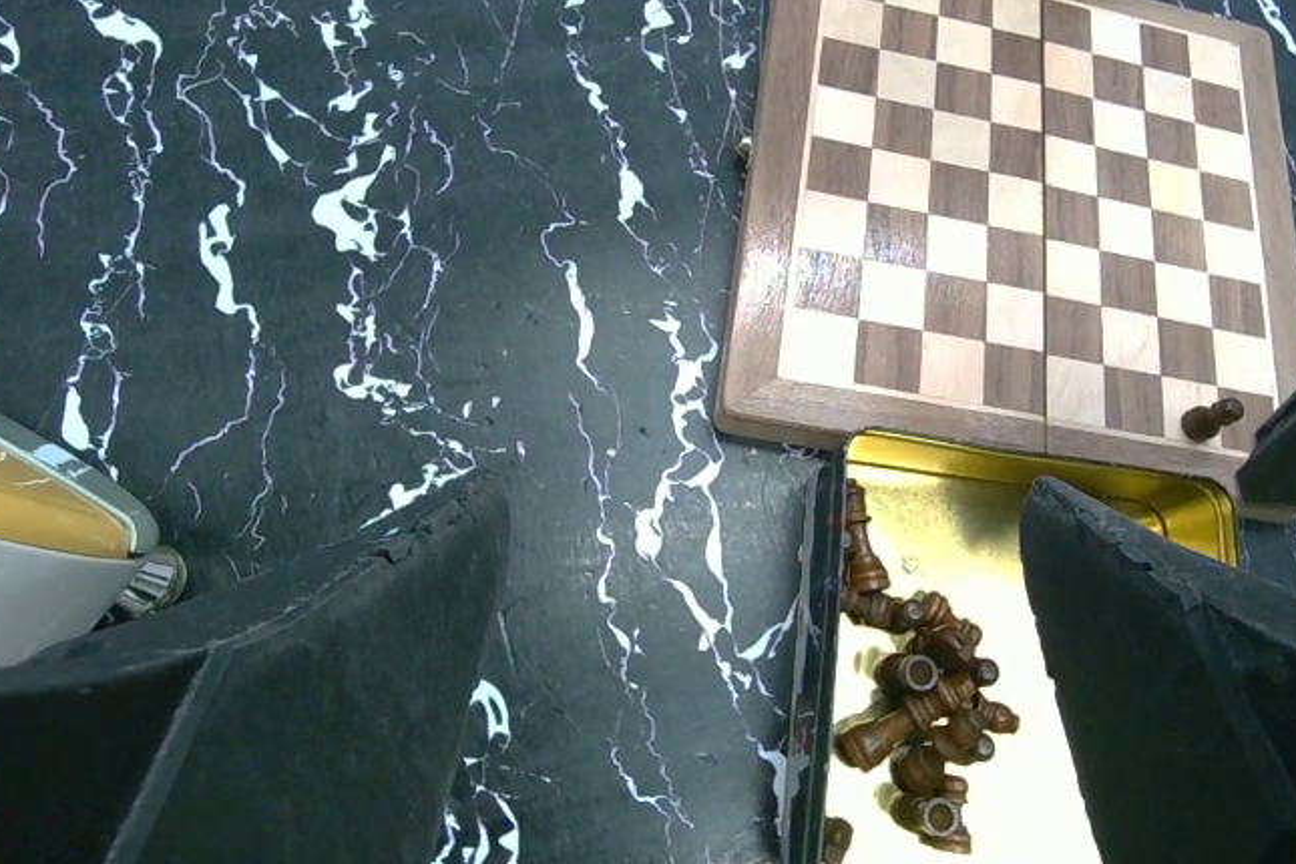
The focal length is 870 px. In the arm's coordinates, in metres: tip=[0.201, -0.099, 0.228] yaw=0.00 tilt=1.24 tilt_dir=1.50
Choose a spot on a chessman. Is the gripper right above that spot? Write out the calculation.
Chessman: at (943, 722)
Where the gripper would land: (660, 621)
Offset right in the image ≈ 0.107 m
Offset up in the image ≈ -0.038 m
Image right, in the arm's axes = (cos(yaw), sin(yaw)) = (cos(0.00), sin(0.00)) = (1.000, 0.000)
Image up, in the arm's axes = (-sin(yaw), cos(yaw)) = (0.000, 1.000)
Move = offset right · image right + offset up · image up = 0.107 · (1.000, 0.000) + (-0.038) · (0.000, 1.000) = (0.107, -0.038) m
Target = tip + move = (0.201, -0.099) + (0.107, -0.038) = (0.308, -0.137) m
Length of the move = √(0.107² + (-0.038)²) = 0.114 m
Lined up (within 0.02 m)? 0.114 ≥ 0.02, so no
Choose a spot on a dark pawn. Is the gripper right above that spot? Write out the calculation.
Dark pawn: at (1208, 416)
Where the gripper would land: (660, 621)
Offset right in the image ≈ 0.237 m
Offset up in the image ≈ 0.090 m
Image right, in the arm's axes = (cos(yaw), sin(yaw)) = (cos(0.00), sin(0.00)) = (1.000, 0.000)
Image up, in the arm's axes = (-sin(yaw), cos(yaw)) = (0.000, 1.000)
Move = offset right · image right + offset up · image up = 0.237 · (1.000, 0.000) + 0.090 · (0.000, 1.000) = (0.237, 0.090) m
Target = tip + move = (0.201, -0.099) + (0.237, 0.090) = (0.438, -0.009) m
Length of the move = √(0.237² + 0.090²) = 0.254 m
Lined up (within 0.02 m)? 0.254 ≥ 0.02, so no
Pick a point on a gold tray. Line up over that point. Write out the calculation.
Gold tray: at (949, 491)
Where the gripper would land: (660, 621)
Offset right in the image ≈ 0.124 m
Offset up in the image ≈ 0.059 m
Image right, in the arm's axes = (cos(yaw), sin(yaw)) = (cos(0.00), sin(0.00)) = (1.000, 0.000)
Image up, in the arm's axes = (-sin(yaw), cos(yaw)) = (0.000, 1.000)
Move = offset right · image right + offset up · image up = 0.124 · (1.000, 0.000) + 0.059 · (0.000, 1.000) = (0.124, 0.059) m
Target = tip + move = (0.201, -0.099) + (0.124, 0.059) = (0.325, -0.040) m
Length of the move = √(0.124² + 0.059²) = 0.137 m
Lined up already (within 0.02 m)? 0.137 ≥ 0.02, so no
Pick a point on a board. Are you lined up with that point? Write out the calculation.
Board: at (1019, 272)
Where the gripper would land: (660, 621)
Offset right in the image ≈ 0.158 m
Offset up in the image ≈ 0.160 m
Image right, in the arm's axes = (cos(yaw), sin(yaw)) = (cos(0.00), sin(0.00)) = (1.000, 0.000)
Image up, in the arm's axes = (-sin(yaw), cos(yaw)) = (0.000, 1.000)
Move = offset right · image right + offset up · image up = 0.158 · (1.000, 0.000) + 0.160 · (0.000, 1.000) = (0.158, 0.160) m
Target = tip + move = (0.201, -0.099) + (0.158, 0.160) = (0.359, 0.061) m
Length of the move = √(0.158² + 0.160²) = 0.225 m
Lined up (within 0.02 m)? 0.225 ≥ 0.02, so no
